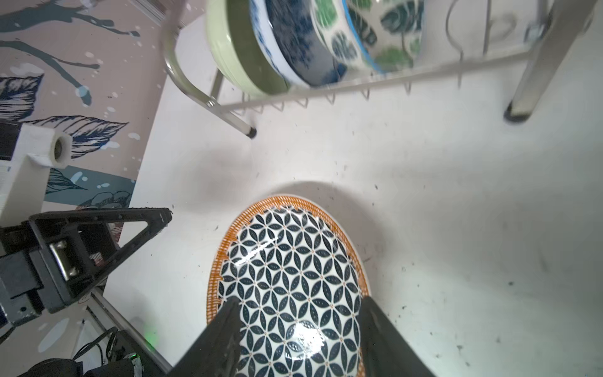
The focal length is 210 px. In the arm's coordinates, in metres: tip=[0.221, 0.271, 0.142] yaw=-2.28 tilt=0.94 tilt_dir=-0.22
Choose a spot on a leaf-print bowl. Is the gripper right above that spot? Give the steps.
Leaf-print bowl: pixel (287, 264)
Going straight down, the gripper lands at: (361, 286)
Gap right in the image ≈ -0.090 m
Gap up in the image ≈ 0.015 m
Image right, in the arm's axes = (cos(yaw), sin(yaw)) = (cos(-2.28), sin(-2.28)) = (-0.651, -0.759)
Image up, in the arm's axes = (-sin(yaw), cos(yaw)) = (0.759, -0.651)
Move = gap right · image right + gap up · image up = -0.090 · (-0.651, -0.759) + 0.015 · (0.759, -0.651) = (0.070, 0.059) m
New position = tip + move = (0.221, 0.271) + (0.070, 0.059) = (0.291, 0.330) m
Distance to move = √(0.070² + 0.059²) = 0.092 m
Lined up (within 0.02 m)? 0.092 ≥ 0.02, so no
